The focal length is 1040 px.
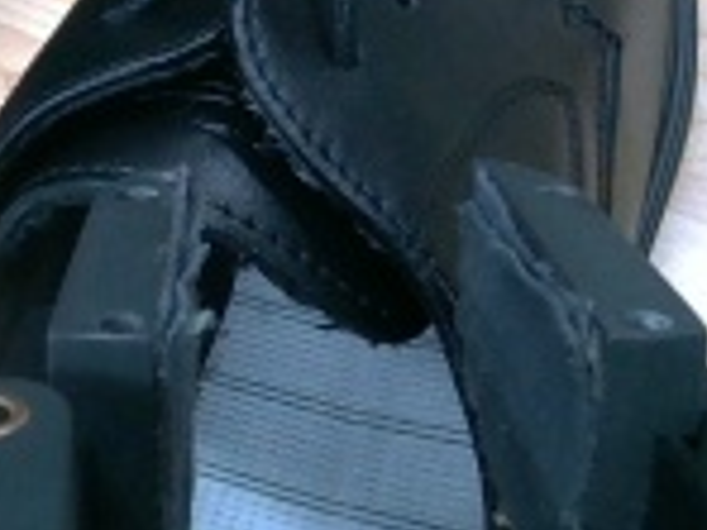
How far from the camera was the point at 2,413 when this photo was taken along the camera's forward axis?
7.1 cm

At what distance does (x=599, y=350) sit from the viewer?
76mm

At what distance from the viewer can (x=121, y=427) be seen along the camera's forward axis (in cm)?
7.4

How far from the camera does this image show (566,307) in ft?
0.264

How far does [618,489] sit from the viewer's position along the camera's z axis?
7.9 cm

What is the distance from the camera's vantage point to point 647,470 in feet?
0.259

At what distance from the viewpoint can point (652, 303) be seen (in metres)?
0.079

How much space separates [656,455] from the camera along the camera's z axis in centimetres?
7.8
